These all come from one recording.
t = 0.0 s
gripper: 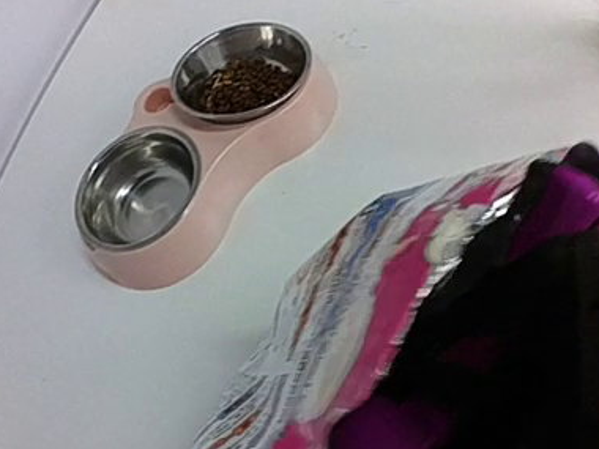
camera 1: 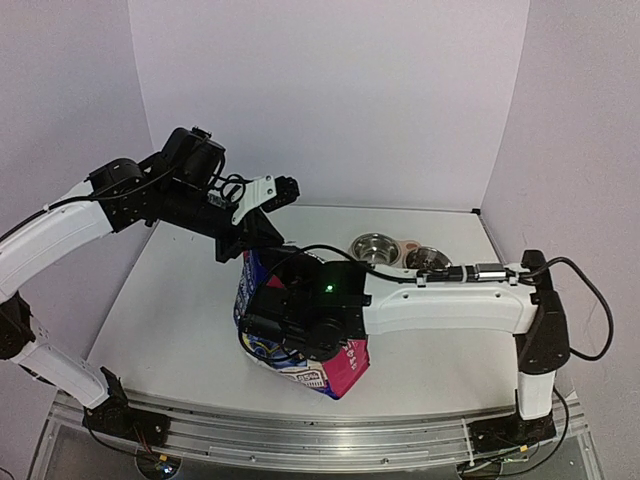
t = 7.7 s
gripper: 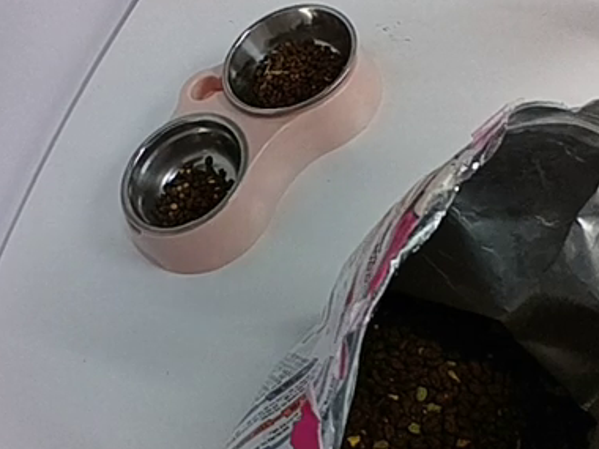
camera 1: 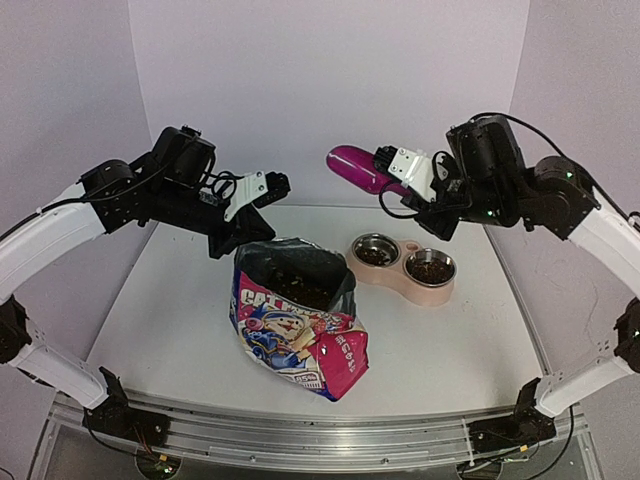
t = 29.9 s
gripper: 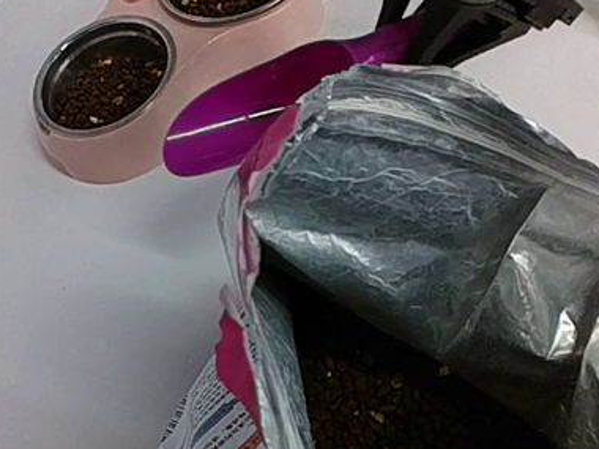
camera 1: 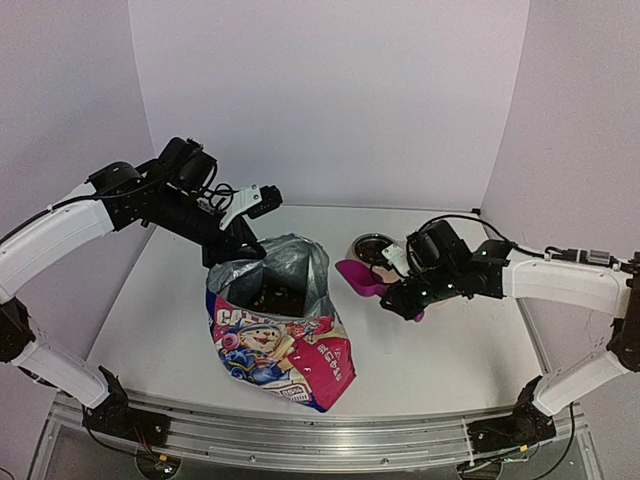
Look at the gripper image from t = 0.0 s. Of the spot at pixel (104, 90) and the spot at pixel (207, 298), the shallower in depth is the spot at pixel (207, 298).
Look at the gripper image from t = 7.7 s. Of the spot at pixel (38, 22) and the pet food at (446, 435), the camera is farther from the spot at pixel (38, 22).
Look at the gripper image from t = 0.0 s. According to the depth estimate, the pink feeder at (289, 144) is 501 millimetres from the camera.
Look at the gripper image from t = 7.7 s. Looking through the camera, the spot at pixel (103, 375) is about 476 millimetres away.
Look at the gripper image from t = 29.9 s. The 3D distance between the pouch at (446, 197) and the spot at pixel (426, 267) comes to 33 millimetres.
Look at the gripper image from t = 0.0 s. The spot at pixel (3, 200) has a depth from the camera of 597 millimetres.
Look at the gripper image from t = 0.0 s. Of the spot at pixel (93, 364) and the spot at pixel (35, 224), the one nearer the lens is the spot at pixel (93, 364).
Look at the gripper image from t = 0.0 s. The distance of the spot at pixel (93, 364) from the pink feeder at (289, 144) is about 277 millimetres.
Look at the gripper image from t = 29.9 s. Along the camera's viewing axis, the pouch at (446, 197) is 158 millimetres out.
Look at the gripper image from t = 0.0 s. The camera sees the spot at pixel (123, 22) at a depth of 701 millimetres.
